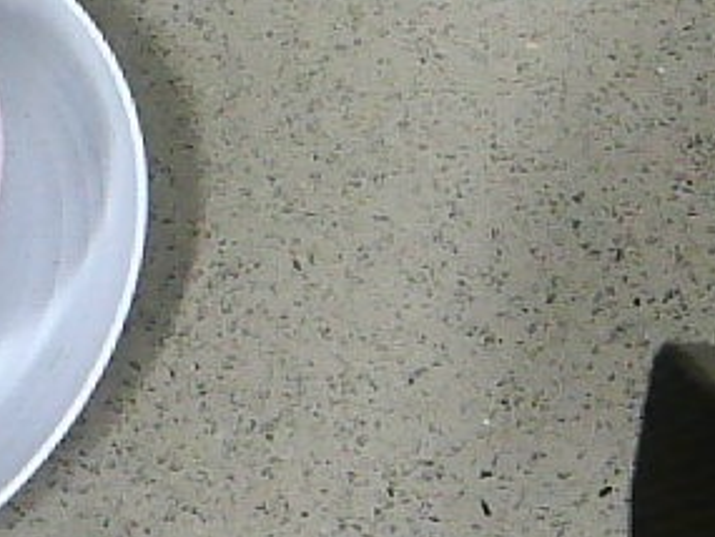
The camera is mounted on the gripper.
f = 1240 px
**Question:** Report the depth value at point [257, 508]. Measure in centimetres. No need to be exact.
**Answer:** 36 cm.

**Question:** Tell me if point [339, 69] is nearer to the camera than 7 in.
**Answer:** No.

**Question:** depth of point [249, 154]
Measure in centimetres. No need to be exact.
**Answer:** 40 cm.

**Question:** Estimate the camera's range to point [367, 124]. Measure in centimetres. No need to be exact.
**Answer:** 40 cm.

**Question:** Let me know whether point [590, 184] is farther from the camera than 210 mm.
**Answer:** Yes.

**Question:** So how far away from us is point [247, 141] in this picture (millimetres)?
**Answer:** 402 mm.

